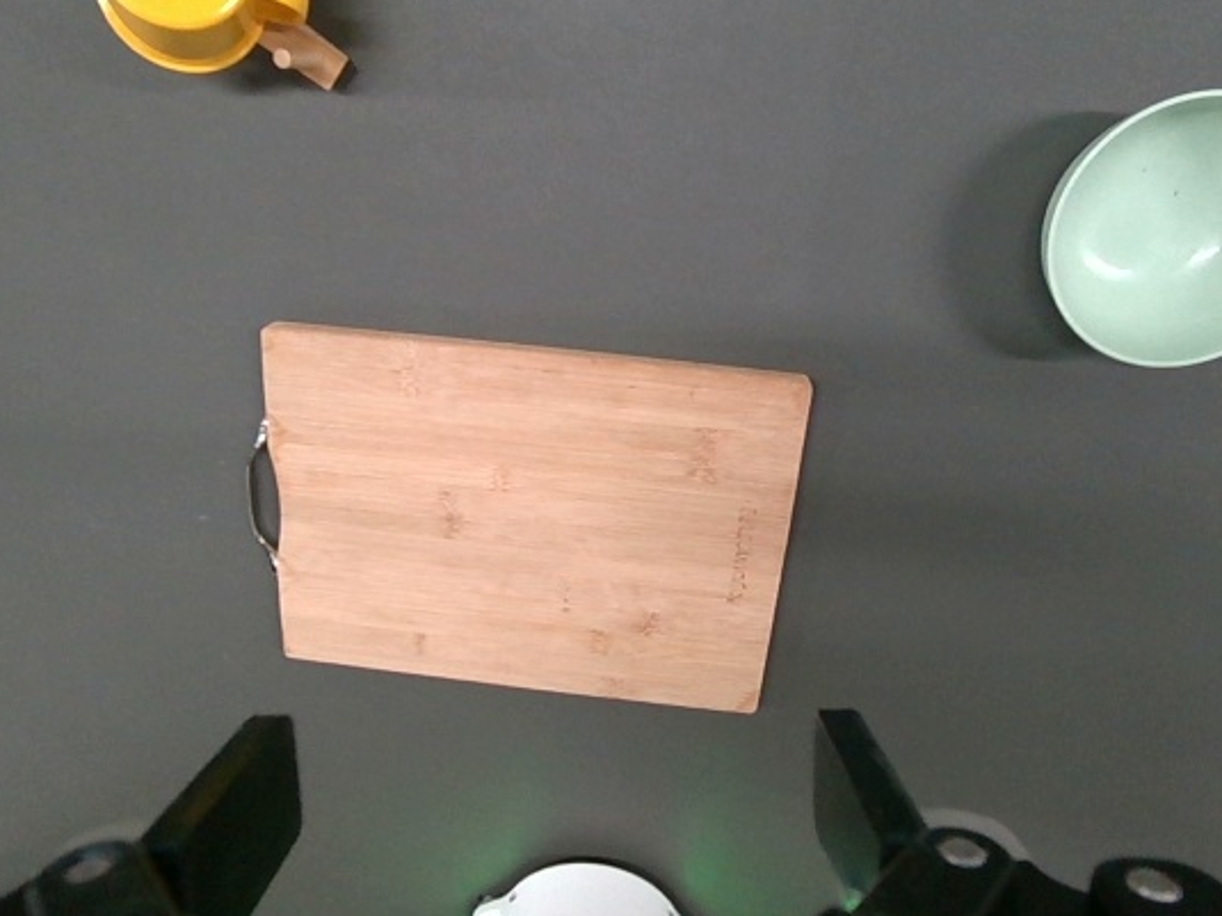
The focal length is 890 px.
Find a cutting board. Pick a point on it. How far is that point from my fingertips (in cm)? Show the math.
Where the fingertips would meet: at (558, 769), depth ≈ 16.4 cm
Cutting board: at (528, 519), depth ≈ 56.5 cm
Forward = object depth - fingertip depth = 56.5 - 16.4 = 40.1 cm
Right of the fingertips ≈ -4.4 cm
Down from the fingertips ≈ -0.8 cm
Distance = sqrt(forward^2 + right^2 + down^2) = sqrt(40.1^2 + (-4.4)^2 + (-0.8)^2) = 40.3 cm
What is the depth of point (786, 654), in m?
0.598
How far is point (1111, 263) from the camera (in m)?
0.484
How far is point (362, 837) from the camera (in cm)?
68.7
